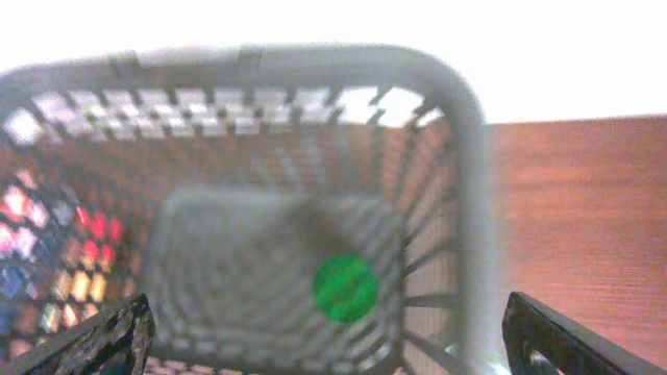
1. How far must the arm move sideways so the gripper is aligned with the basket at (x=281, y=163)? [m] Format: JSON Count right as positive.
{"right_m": -0.060}
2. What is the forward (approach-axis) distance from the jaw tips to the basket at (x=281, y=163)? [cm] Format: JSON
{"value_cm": 30.4}
